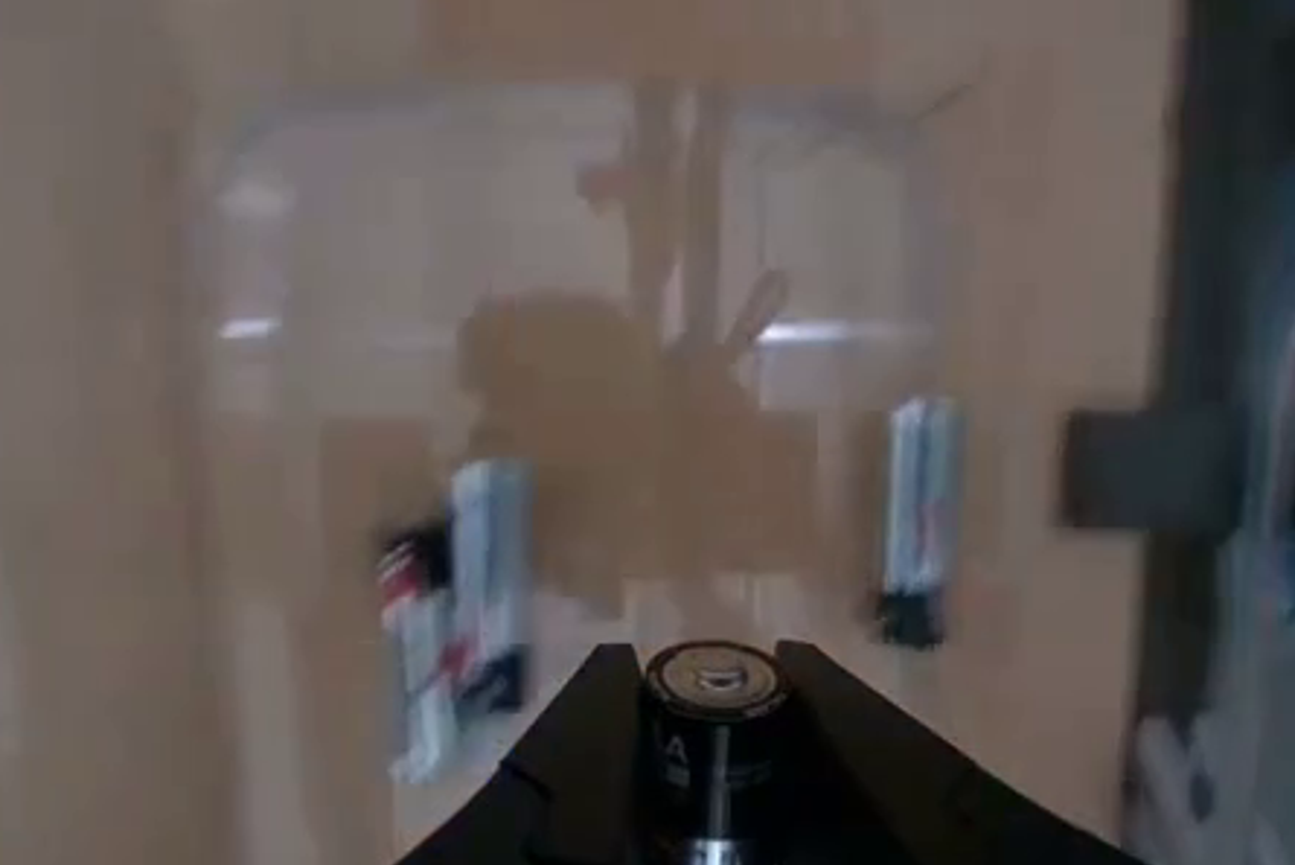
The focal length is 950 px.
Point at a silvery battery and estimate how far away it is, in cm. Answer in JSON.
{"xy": [929, 423], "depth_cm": 19.8}
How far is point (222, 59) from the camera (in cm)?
17.7
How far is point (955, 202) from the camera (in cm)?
19.1
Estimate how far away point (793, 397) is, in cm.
19.5
